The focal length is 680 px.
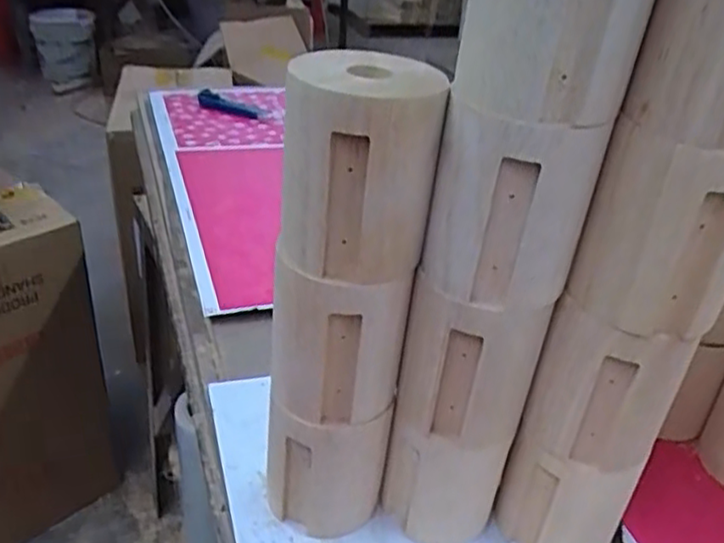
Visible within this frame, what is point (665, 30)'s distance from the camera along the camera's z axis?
0.297m

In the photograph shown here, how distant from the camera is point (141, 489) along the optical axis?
50.73 inches

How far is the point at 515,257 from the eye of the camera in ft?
1.121

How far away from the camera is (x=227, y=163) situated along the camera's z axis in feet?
3.298

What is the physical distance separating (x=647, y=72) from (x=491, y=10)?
0.252ft

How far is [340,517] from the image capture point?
17.43 inches

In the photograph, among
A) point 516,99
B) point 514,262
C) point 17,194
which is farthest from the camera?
point 17,194

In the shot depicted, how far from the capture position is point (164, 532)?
124.5cm

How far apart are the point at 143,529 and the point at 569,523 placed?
1.030 meters

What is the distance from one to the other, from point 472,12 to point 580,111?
0.069m

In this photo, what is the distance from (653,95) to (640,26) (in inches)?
1.20

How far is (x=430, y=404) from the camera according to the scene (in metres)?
0.399

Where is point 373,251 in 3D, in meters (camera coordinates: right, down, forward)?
(0.006, -0.010, 0.351)

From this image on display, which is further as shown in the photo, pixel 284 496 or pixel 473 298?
pixel 284 496

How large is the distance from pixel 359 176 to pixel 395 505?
0.805ft

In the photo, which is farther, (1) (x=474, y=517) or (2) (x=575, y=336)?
(1) (x=474, y=517)

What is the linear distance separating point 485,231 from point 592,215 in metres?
0.058

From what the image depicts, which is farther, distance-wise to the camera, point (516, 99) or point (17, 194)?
point (17, 194)

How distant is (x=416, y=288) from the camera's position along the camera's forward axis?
0.376 metres

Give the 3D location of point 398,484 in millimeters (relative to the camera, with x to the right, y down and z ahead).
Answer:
(25, 144, 457)

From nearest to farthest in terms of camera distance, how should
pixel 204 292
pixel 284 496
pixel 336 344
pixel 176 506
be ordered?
1. pixel 336 344
2. pixel 284 496
3. pixel 204 292
4. pixel 176 506

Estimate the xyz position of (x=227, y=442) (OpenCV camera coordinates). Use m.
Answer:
(-0.101, 0.128, 0.509)

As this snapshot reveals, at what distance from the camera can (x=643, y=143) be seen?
0.312 m
